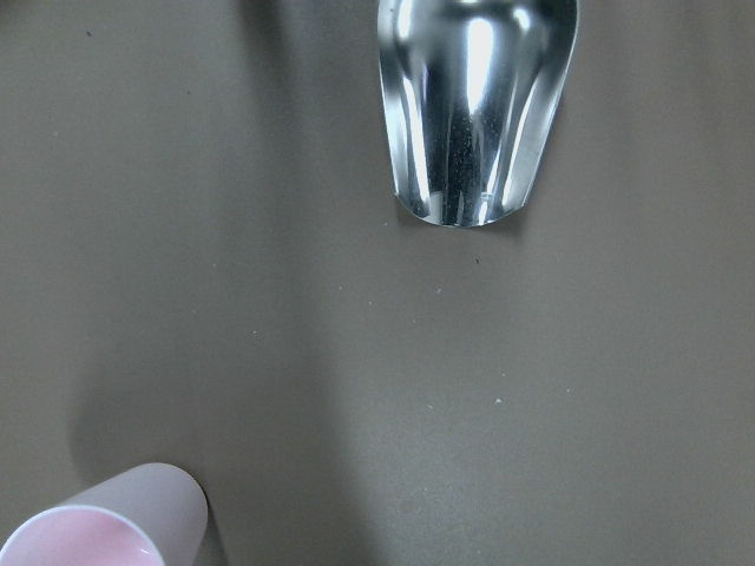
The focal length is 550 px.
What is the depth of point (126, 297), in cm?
30.8
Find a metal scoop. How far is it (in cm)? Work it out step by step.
Location: (478, 106)
Endpoints: (383, 113), (555, 113)
Size in the image = 555 − 383 = 172 px
Physical size ≈ 8.6 cm
Distance from the camera = focal length × physical size / size in the image = 550 × 8.6 / 172 = 27.5 cm
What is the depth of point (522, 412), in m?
0.307
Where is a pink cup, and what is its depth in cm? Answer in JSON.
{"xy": [102, 532], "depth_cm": 29.5}
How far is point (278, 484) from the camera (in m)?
0.311
